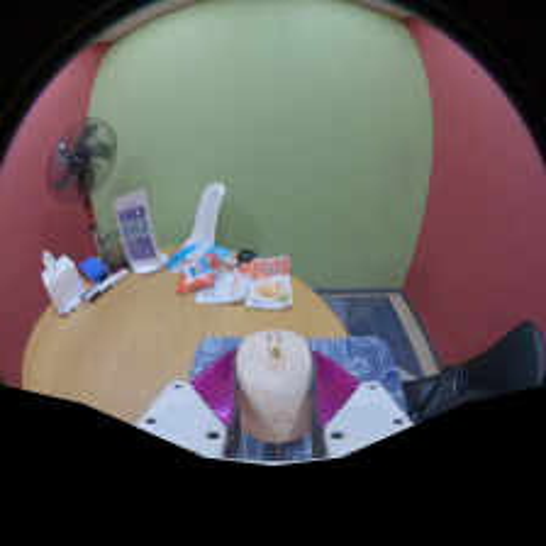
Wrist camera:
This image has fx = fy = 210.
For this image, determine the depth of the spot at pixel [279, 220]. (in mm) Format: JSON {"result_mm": 1249}
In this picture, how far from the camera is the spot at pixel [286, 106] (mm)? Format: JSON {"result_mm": 861}
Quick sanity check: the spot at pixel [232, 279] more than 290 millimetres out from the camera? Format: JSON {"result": true}
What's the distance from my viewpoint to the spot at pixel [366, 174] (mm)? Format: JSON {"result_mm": 1056}
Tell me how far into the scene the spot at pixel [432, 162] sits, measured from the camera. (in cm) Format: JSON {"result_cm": 93.4}
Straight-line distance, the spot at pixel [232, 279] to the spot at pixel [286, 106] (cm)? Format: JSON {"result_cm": 99.1}
